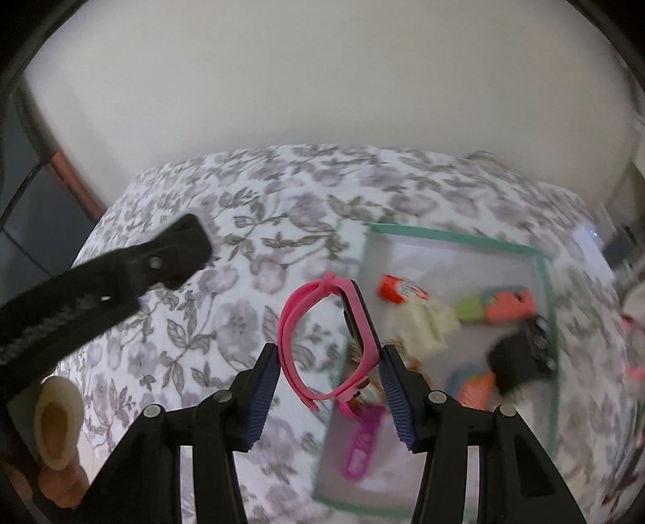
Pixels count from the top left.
Operator: distance pixel <502, 147> and pixel <256, 336>
Give it in inches. Digits only.
Robot: 21.3
Operator: How far does pixel <502, 147> lie from the point of view of this shot (inches)? Digits only.
Robot: 13.4
Operator: Is pixel <256, 336> or is pixel <424, 330> the farther one from the camera?
Robot: pixel <256, 336>
Operator: Pixel <403, 87> or pixel <189, 243>, which one's closer?
Robot: pixel <189, 243>
